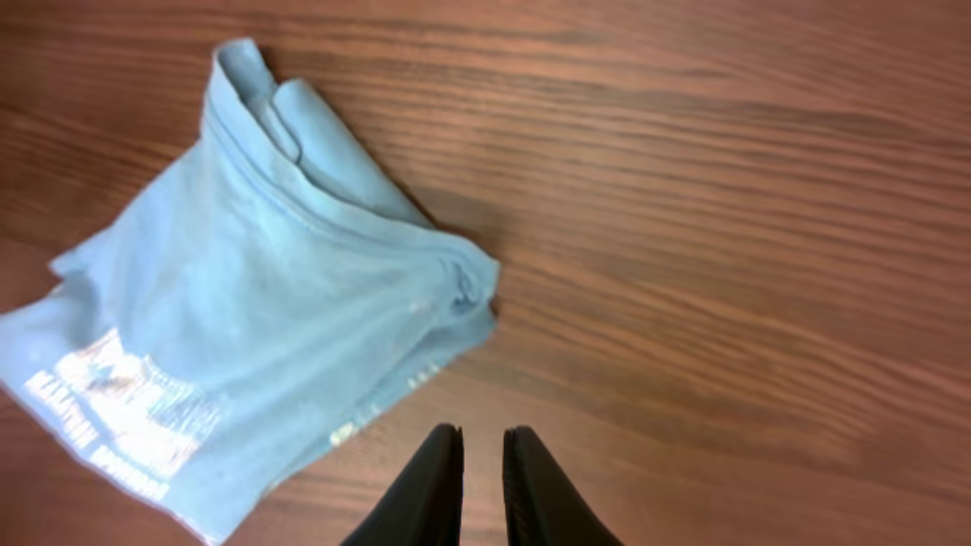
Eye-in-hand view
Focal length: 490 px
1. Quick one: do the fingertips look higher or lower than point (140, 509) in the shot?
higher
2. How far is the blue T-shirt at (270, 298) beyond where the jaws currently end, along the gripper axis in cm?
15.6
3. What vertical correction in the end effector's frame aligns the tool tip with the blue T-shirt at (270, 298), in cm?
4.9 down
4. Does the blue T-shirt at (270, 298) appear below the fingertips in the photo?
no
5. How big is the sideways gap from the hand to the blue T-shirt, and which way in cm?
11.2 left
